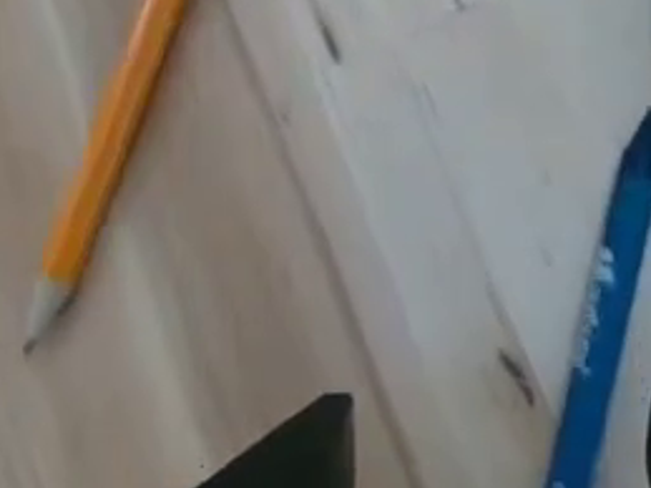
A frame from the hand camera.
Q: I'm wondering how far point 86,36 is from point 282,378. Use centimeters. Roughly is fine.
A: 8 cm
Q: Measure how far point 38,381 and point 388,272 are from each other. Use centimeters. Roughly is fine.
A: 7 cm
Q: For this image, determine the depth of point 345,202. Use centimeters. Roughly is fine.
A: 15 cm
Q: Give me the depth of point 546,391. Use centimeters. Roughly is fine.
A: 14 cm
Q: What depth does the camera see point 38,381 at in centimeters? Roughly is fine.
A: 16 cm
